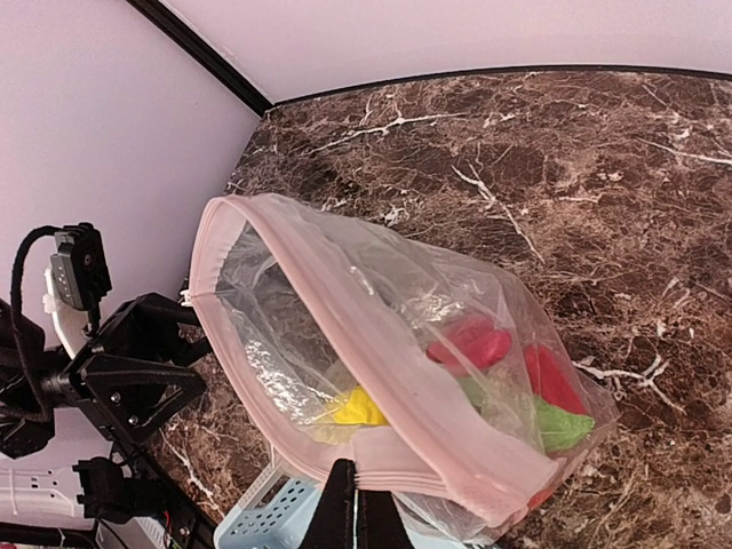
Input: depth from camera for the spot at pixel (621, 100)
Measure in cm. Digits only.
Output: 36
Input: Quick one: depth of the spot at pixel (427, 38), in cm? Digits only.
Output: 50
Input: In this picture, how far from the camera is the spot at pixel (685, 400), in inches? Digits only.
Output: 9
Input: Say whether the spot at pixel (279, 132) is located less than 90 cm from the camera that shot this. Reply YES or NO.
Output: YES
